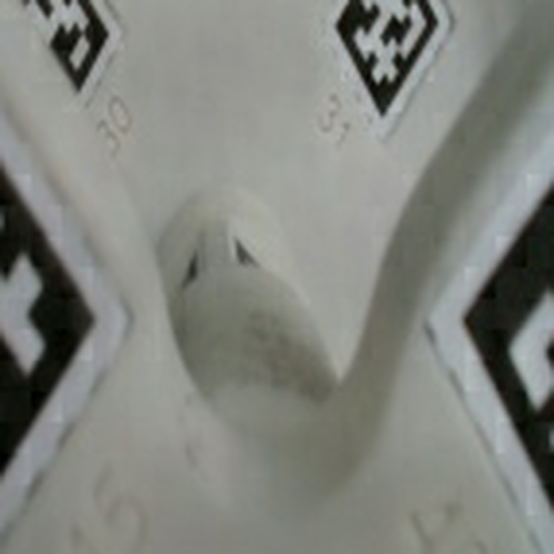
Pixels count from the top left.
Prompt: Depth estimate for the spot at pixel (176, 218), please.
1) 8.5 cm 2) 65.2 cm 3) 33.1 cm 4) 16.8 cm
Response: 4)

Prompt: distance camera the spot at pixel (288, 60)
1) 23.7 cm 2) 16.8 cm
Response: 2)

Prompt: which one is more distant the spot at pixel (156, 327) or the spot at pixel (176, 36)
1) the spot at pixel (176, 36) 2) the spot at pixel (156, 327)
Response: 1)

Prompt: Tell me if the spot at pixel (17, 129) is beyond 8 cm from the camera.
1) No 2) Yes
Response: 1)

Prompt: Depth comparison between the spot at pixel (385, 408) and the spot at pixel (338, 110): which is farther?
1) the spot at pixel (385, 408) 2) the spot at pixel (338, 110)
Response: 2)

